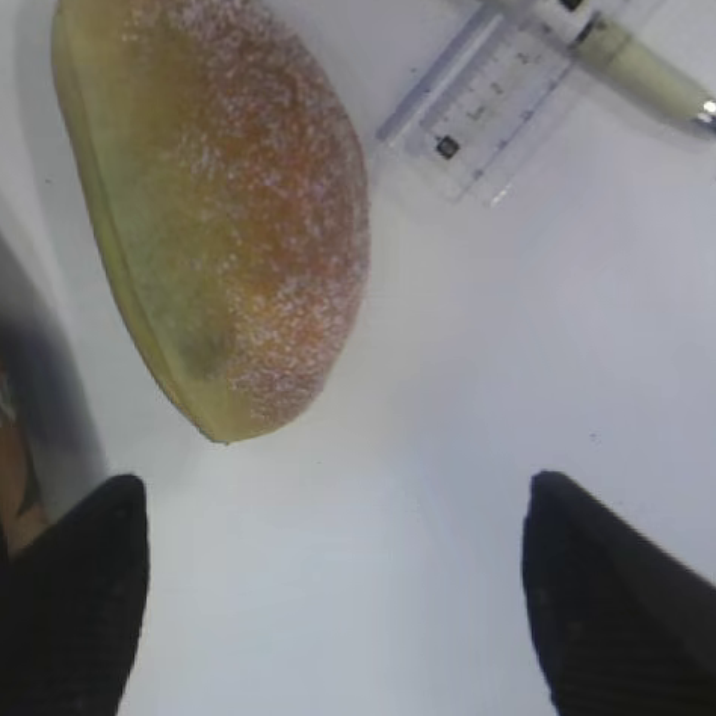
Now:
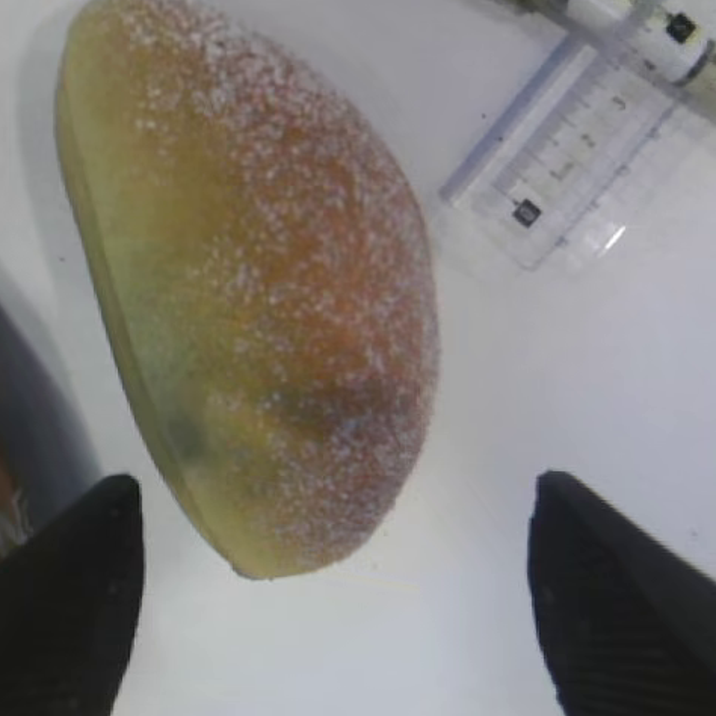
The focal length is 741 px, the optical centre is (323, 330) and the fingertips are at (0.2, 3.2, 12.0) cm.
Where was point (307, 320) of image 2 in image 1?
[257, 191]
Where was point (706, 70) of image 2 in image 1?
[592, 34]
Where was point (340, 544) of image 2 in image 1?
[285, 398]
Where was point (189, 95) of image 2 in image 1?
[165, 14]
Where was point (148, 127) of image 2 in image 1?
[132, 40]
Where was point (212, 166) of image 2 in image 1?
[182, 67]
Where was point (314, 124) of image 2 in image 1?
[265, 41]
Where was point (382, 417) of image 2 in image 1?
[319, 279]
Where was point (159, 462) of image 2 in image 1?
[131, 326]
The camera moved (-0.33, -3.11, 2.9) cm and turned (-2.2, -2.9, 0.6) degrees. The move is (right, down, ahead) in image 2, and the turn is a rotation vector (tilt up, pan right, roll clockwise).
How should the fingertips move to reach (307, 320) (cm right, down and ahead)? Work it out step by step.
In image 1: (257, 191)
Lens distortion: small
Without the rotation = (257, 191) rotated by (2.2, 2.9, -0.6) degrees = (293, 162)
Disparity in y = 162 - 320 = -158 px
Pixels from centre = 162 - 330 = -168 px
Depth = (focal length * move down - pixels from centre * move ahead) / disparity = (741 * (-3.11) - (-168) * 2.9) / (-158) = (-2304.51 - (-487.2)) / (-158) = -1817.31 / (-158) = 11.5 cm
Right of the camera = (x - centre x) * depth / focal length = (307 - 323) * 11.5 / 741 = -0.2 cm
Down from the camera = (y - centre y) * depth / focal length = (320 - 330) * 11.5 / 741 = -0.2 cm
From the fingertips = (right, down, depth) - fingertips = (-0.2, -0.2, 11.5) - (0.2, 3.2, 12.0) = (-0.4, -3.4, -0.5) cm
If I closed now, would that point be between the fingertips? no
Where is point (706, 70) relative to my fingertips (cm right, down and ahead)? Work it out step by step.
In image 1: (592, 34)
Lens distortion: small
Without the rotation = (592, 34) rotated by (2.2, 2.9, -0.6) degrees = (637, -9)
Disparity in y = -9 - 70 = -79 px
Pixels from centre = -9 - 330 = -339 px
Depth = (focal length * move down - pixels from centre * move ahead) / disparity = (741 * (-3.11) - (-339) * 2.9) / (-79) = (-2304.51 - (-983.1)) / (-79) = -1321.41 / (-79) = 16.7 cm
Right of the camera = (x - centre x) * depth / focal length = (706 - 323) * 16.7 / 741 = 8.6 cm
Down from the camera = (y - centre y) * depth / focal length = (70 - 330) * 16.7 / 741 = -5.9 cm
From the fingertips = (right, down, depth) - fingertips = (8.6, -5.9, 16.7) - (0.2, 3.2, 12.0) = (8.4, -9.1, 4.7) cm
If I closed now, would that point be between the fingertips? no
